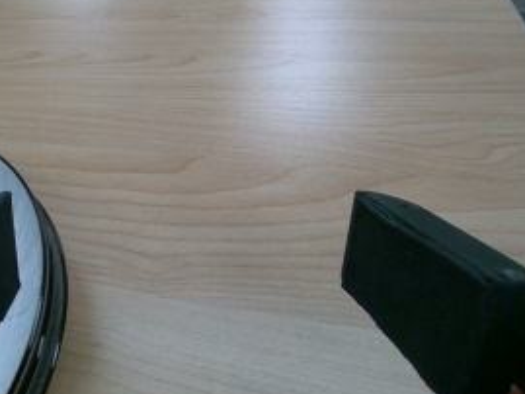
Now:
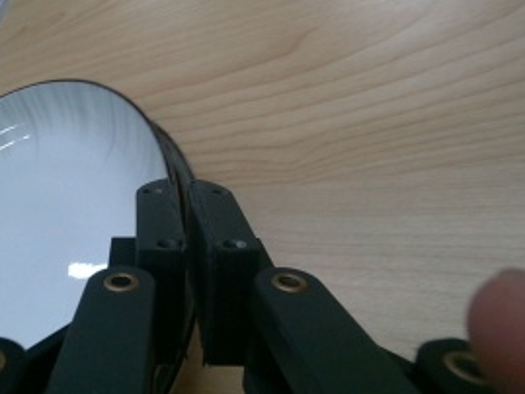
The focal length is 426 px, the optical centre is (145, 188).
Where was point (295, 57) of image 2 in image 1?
[181, 177]
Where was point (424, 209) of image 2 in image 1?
[246, 345]
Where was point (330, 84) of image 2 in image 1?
[202, 212]
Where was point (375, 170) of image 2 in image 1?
[218, 300]
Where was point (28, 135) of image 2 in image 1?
out of view
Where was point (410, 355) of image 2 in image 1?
out of view
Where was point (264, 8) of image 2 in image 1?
[167, 123]
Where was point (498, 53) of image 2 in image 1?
[323, 228]
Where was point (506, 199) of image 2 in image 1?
[303, 351]
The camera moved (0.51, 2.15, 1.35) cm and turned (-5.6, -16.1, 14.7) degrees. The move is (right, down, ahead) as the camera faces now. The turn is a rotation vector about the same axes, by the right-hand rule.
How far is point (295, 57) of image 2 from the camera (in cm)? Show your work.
Match in image 1: (181, 177)
Lens distortion: small
Corrected for the turn = (181, 177) rotated by (5.6, 16.1, -14.7) degrees = (297, 108)
Shift in y = 108 - 57 = 51 px
Pixels from centre = 108 - 188 = -80 px
Depth = (focal length * move down - pixels from centre * move ahead) / shift = (426 * 2.15 - (-80) * 1.35) / 51 = (915.9 - (-108)) / 51 = 1023.9 / 51 = 20.1 cm
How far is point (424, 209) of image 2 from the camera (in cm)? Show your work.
Match in image 1: (246, 345)
Lens distortion: small
Corrected for the turn = (246, 345) rotated by (5.6, 16.1, -14.7) degrees = (416, 267)
Shift in y = 267 - 209 = 58 px
Pixels from centre = 267 - 188 = 79 px
Depth = (focal length * move down - pixels from centre * move ahead) / shift = (426 * 2.15 - 79 * 1.35) / 58 = (915.9 - 106.65) / 58 = 809.25 / 58 = 14.0 cm
